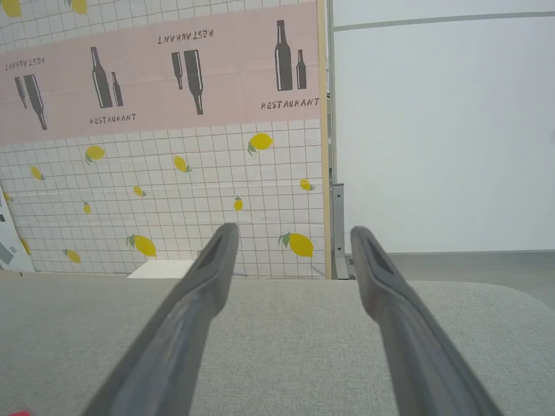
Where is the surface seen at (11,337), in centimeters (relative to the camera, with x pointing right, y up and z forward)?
(-36.3, -17.7, 38.1)

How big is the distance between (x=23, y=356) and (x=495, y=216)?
132.9 cm

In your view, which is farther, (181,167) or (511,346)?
(181,167)

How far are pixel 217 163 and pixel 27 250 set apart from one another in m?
0.97

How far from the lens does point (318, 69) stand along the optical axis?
81.0 centimetres

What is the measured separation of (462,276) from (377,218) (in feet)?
1.40

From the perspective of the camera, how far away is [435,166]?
1.02m

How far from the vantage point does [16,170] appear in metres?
1.08

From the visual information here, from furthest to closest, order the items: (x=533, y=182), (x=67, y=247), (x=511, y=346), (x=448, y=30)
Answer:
(x=67, y=247), (x=533, y=182), (x=448, y=30), (x=511, y=346)

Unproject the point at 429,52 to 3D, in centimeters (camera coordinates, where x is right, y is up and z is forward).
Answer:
(50.1, 51.2, 91.5)

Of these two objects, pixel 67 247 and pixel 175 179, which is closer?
pixel 175 179

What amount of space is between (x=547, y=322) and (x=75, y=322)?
2.073 ft

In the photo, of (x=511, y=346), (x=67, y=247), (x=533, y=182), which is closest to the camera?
(x=511, y=346)

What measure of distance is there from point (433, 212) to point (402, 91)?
460 millimetres

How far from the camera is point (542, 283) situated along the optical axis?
1022mm

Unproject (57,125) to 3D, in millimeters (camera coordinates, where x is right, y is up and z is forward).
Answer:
(-767, 288, 992)

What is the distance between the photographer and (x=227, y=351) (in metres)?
0.33

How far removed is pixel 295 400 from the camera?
0.26m

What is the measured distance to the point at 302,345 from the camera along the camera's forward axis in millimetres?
328

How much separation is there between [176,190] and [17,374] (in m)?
0.73

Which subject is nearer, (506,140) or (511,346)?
(511,346)

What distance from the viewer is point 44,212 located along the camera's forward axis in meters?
1.12

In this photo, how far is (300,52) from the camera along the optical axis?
0.80 metres
